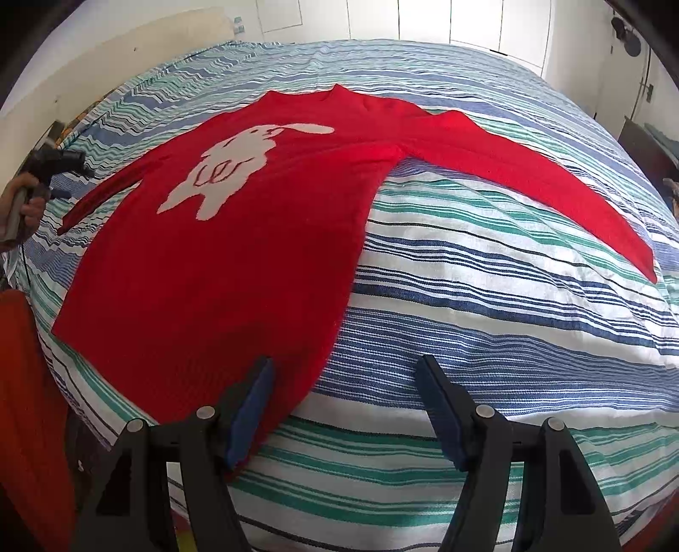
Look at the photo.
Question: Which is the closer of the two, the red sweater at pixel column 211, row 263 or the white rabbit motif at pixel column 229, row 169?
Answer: red sweater

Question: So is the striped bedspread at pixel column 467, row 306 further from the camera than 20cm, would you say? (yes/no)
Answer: No.

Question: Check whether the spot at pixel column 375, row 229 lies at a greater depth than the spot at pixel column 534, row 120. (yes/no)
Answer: No.

